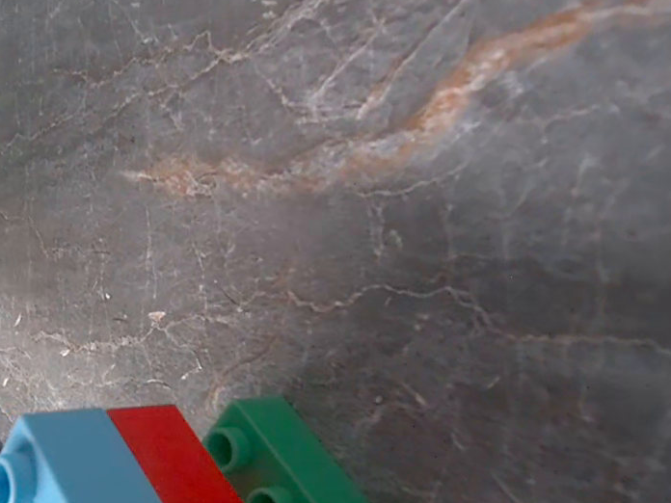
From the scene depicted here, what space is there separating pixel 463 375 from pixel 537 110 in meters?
0.05

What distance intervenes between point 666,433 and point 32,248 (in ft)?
0.62

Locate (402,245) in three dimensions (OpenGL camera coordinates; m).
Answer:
(0.012, 0.001, -0.154)

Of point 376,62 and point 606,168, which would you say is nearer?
point 606,168

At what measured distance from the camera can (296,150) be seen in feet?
0.56

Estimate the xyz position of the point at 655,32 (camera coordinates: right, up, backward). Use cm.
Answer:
(4.7, 3.2, -13.7)

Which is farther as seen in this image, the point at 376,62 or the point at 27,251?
the point at 27,251

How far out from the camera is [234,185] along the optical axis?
0.18 metres

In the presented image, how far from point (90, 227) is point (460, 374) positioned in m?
0.13

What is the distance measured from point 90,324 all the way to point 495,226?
12.5cm

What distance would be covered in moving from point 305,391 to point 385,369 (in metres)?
0.02

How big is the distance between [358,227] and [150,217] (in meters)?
0.07

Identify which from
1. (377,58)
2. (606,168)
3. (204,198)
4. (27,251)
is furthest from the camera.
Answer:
(27,251)

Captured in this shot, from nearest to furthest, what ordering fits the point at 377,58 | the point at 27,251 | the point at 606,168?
the point at 606,168
the point at 377,58
the point at 27,251

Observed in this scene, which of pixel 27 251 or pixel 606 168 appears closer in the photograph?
pixel 606 168

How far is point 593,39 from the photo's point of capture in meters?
0.14

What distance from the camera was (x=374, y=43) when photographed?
0.533ft

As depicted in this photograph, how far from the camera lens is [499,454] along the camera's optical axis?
0.457 ft

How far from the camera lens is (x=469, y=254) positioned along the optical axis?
0.15 m

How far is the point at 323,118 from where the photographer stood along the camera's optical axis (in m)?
0.17

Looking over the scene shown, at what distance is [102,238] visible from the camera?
0.672ft

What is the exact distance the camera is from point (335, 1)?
169 mm

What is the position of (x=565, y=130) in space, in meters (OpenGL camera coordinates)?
(0.037, 0.019, -0.142)
